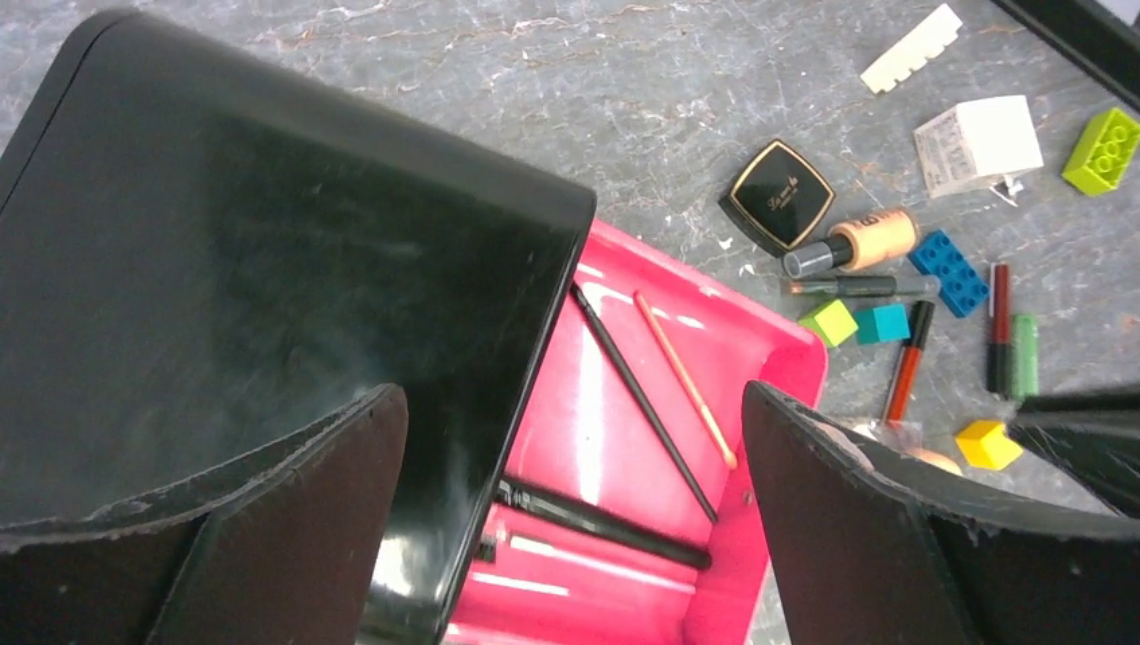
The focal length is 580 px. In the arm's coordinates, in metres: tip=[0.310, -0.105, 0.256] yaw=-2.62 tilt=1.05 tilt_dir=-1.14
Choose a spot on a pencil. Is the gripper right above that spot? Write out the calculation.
Pencil: pixel (639, 298)
Spot straight below the gripper: (536, 406)
Offset right in the image ~ 0.049 m
Offset up in the image ~ 0.050 m
Image right, in the arm's axes = (cos(yaw), sin(yaw)) = (cos(-2.62), sin(-2.62)) = (-0.867, -0.498)
Image up, in the arm's axes = (-sin(yaw), cos(yaw)) = (0.498, -0.867)
Move = offset right * image right + offset up * image up = 0.049 * (-0.867, -0.498) + 0.050 * (0.498, -0.867) = (-0.018, -0.068) m
Target = tip + move = (0.310, -0.105) + (-0.018, -0.068) = (0.292, -0.173) m
Distance to move = sqrt((-0.018)**2 + (-0.068)**2) = 0.070 m
Lined up (within 0.02 m)? 0.070 >= 0.02, so no
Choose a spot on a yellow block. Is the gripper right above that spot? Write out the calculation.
Yellow block: pixel (991, 450)
Spot straight below the gripper: (536, 406)
Offset right in the image ~ 0.334 m
Offset up in the image ~ -0.033 m
Image right, in the arm's axes = (cos(yaw), sin(yaw)) = (cos(-2.62), sin(-2.62)) = (-0.867, -0.498)
Image up, in the arm's axes = (-sin(yaw), cos(yaw)) = (0.498, -0.867)
Move = offset right * image right + offset up * image up = 0.334 * (-0.867, -0.498) + (-0.033) * (0.498, -0.867) = (-0.306, -0.138) m
Target = tip + move = (0.310, -0.105) + (-0.306, -0.138) = (0.004, -0.243) m
Distance to move = sqrt((-0.306)**2 + (-0.138)**2) = 0.336 m
Lined up (within 0.02 m)? 0.336 >= 0.02, so no
